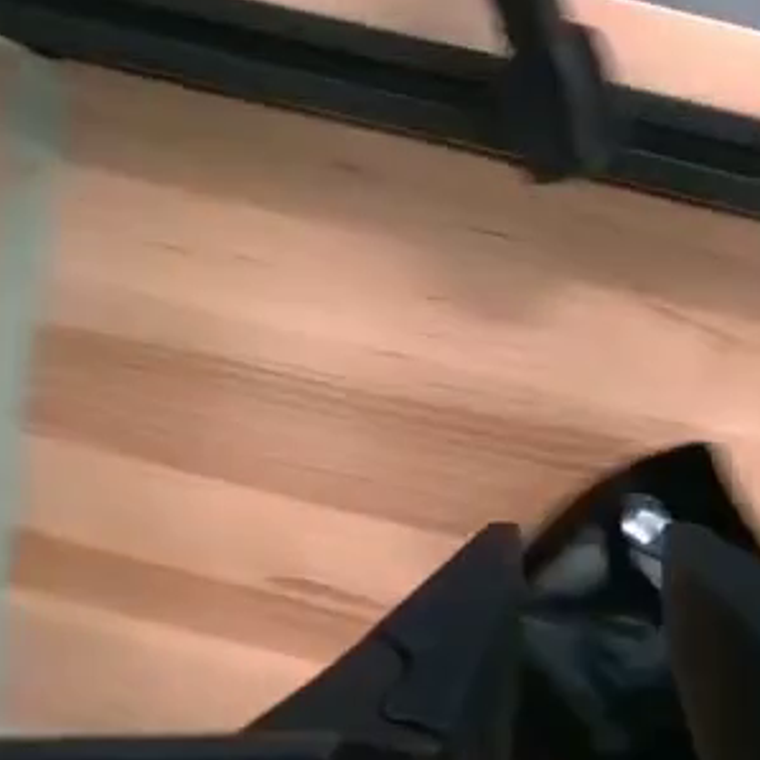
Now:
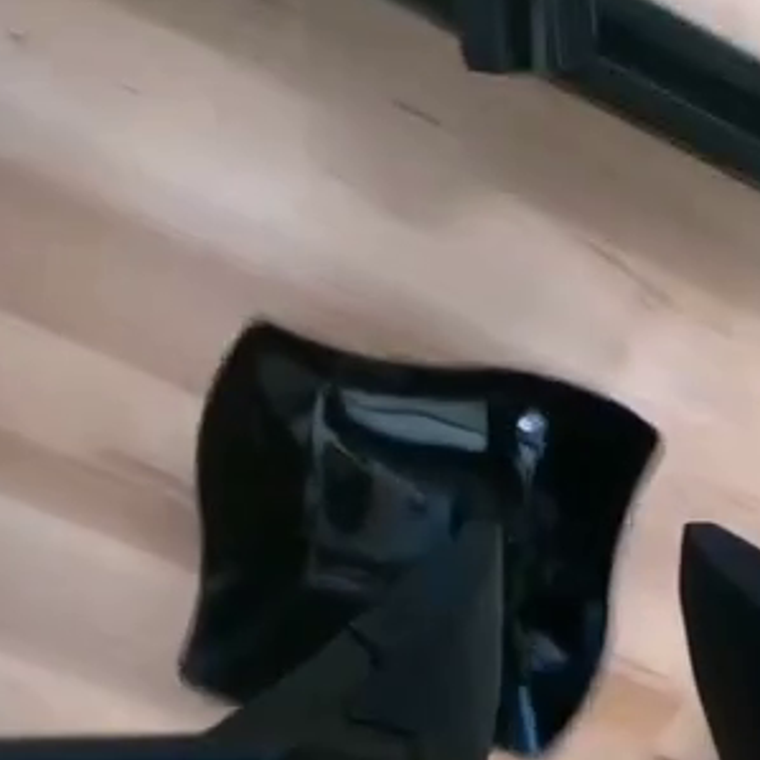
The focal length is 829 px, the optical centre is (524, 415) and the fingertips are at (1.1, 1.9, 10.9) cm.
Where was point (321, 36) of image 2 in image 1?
[402, 192]
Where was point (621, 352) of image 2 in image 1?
[707, 396]
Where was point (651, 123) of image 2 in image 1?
[690, 194]
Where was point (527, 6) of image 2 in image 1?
[568, 122]
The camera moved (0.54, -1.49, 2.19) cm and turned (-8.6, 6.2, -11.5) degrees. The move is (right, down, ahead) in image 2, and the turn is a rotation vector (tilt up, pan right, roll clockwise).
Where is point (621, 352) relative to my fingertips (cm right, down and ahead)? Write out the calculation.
Same point in image 1: (707, 396)
Lens distortion: small
Without the rotation = (707, 396) rotated by (8.6, -6.2, 11.5) degrees = (629, 300)
Disparity in y = 300 - 352 = -52 px
Pixels from centre = 300 - 415 = -115 px
Depth = (focal length * move down - pixels from centre * move ahead) / disparity = (829 * (-1.49) - (-115) * 2.19) / (-52) = (-1235.21 - (-251.85)) / (-52) = -983.36 / (-52) = 18.9 cm
Right of the camera = (x - centre x) * depth / focal length = (621 - 524) * 18.9 / 829 = 2.2 cm
Down from the camera = (y - centre y) * depth / focal length = (352 - 415) * 18.9 / 829 = -1.4 cm
From the fingertips = (right, down, depth) - fingertips = (2.2, -1.4, 18.9) - (1.1, 1.9, 10.9) = (1.1, -3.3, 8.0) cm
Between the fingers? no
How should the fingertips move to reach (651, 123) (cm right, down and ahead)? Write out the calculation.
Same point in image 1: (690, 194)
Lens distortion: small
Without the rotation = (690, 194) rotated by (8.6, -6.2, 11.5) degrees = (659, 91)
Disparity in y = 91 - 123 = -32 px
Pixels from centre = 91 - 415 = -324 px
Depth = (focal length * move down - pixels from centre * move ahead) / disparity = (829 * (-1.49) - (-324) * 2.19) / (-32) = (-1235.21 - (-709.56)) / (-32) = -525.65 / (-32) = 16.4 cm
Right of the camera = (x - centre x) * depth / focal length = (651 - 524) * 16.4 / 829 = 2.5 cm
Down from the camera = (y - centre y) * depth / focal length = (123 - 415) * 16.4 / 829 = -5.8 cm
From the fingertips = (right, down, depth) - fingertips = (2.5, -5.8, 16.4) - (1.1, 1.9, 10.9) = (1.4, -7.7, 5.5) cm
Between the fingers? no
